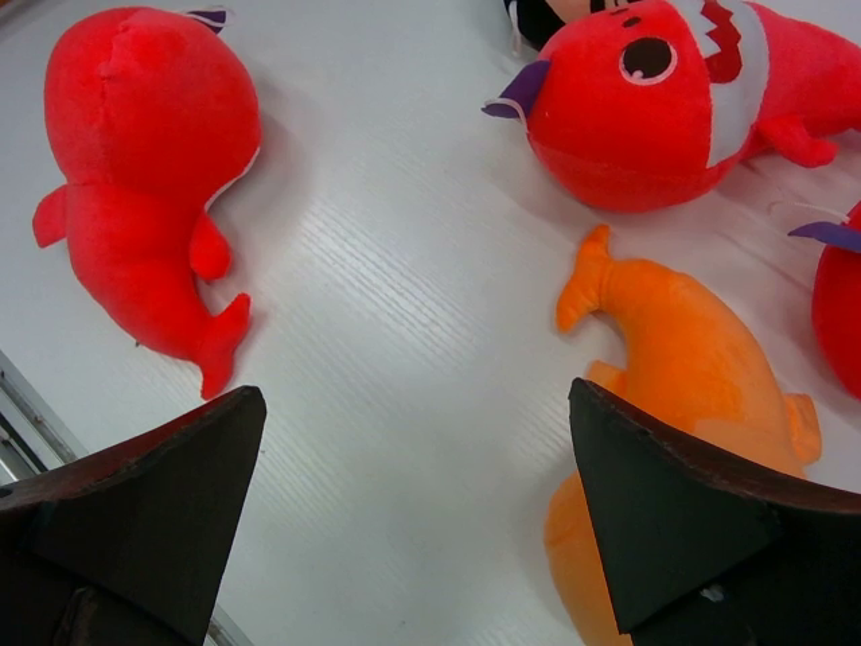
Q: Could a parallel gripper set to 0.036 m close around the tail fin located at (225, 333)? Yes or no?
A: yes
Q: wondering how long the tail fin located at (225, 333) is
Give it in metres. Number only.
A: 0.067
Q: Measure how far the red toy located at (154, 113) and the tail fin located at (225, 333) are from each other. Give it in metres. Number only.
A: 0.125
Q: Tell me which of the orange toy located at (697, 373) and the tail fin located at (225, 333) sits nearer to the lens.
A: orange toy
